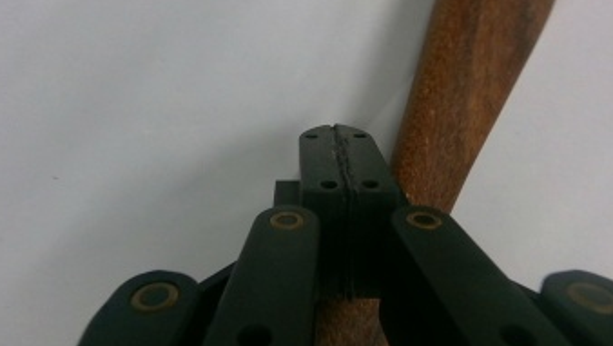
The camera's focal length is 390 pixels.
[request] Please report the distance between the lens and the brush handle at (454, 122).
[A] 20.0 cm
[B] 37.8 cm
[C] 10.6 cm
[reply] [C] 10.6 cm
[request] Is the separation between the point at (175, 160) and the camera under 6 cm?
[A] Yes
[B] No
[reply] [B] No
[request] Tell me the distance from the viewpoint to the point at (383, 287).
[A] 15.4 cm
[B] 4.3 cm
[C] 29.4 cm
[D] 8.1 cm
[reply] [D] 8.1 cm
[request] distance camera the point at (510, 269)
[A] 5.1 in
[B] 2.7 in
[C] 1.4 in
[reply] [A] 5.1 in
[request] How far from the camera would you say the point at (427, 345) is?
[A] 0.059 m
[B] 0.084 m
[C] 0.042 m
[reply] [A] 0.059 m
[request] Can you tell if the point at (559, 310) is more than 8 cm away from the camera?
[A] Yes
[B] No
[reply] [B] No
